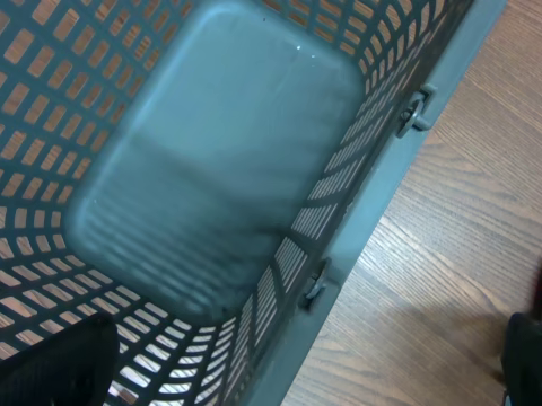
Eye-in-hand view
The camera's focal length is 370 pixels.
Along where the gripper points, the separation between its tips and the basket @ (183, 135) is 0.358 metres.
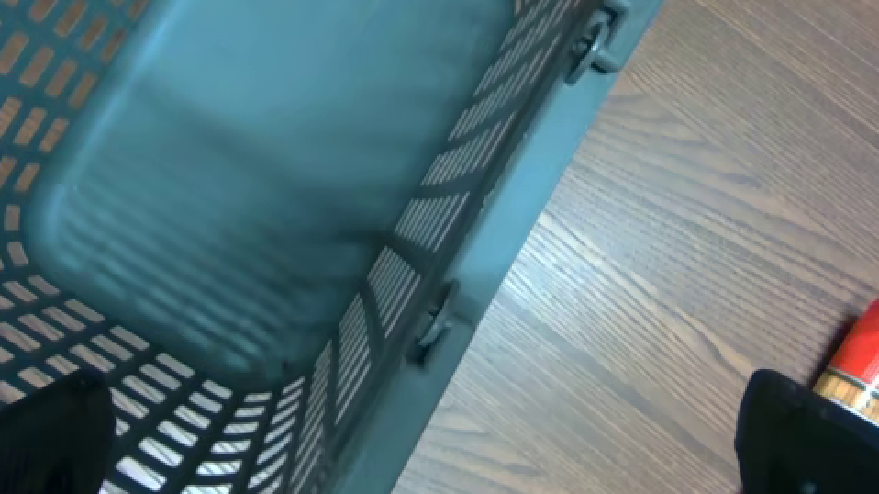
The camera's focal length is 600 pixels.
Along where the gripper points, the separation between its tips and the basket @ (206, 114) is 0.346 metres.
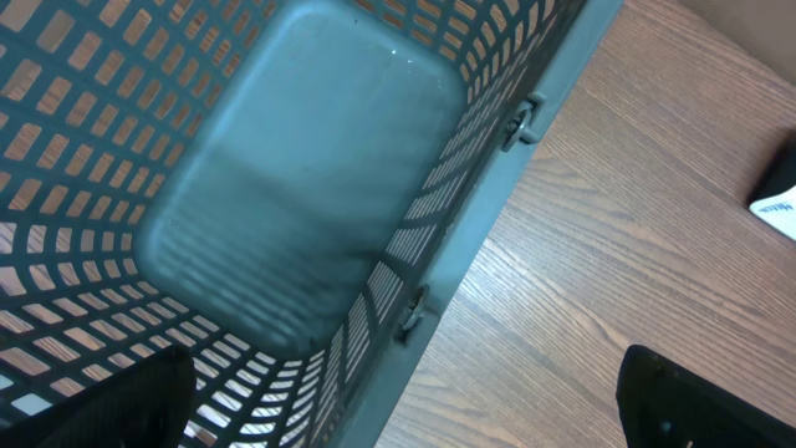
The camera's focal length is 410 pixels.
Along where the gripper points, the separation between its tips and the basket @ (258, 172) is 0.345 metres.
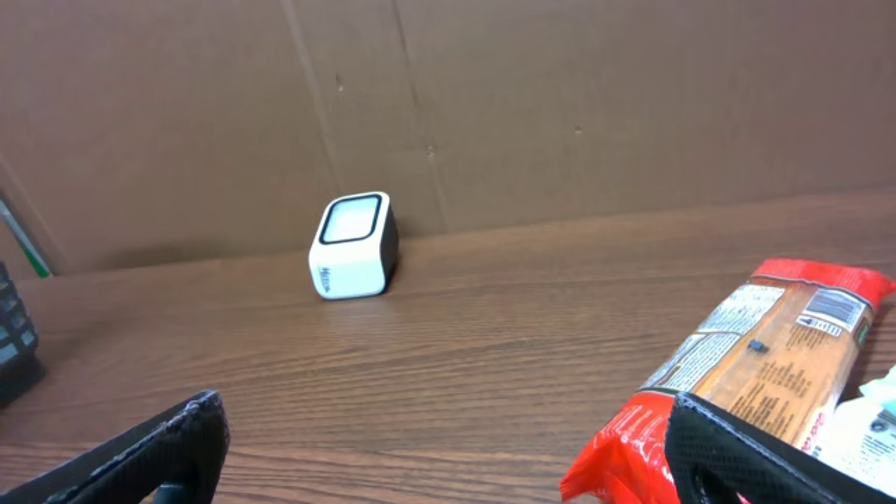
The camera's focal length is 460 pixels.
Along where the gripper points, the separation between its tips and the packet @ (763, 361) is 0.139 metres.
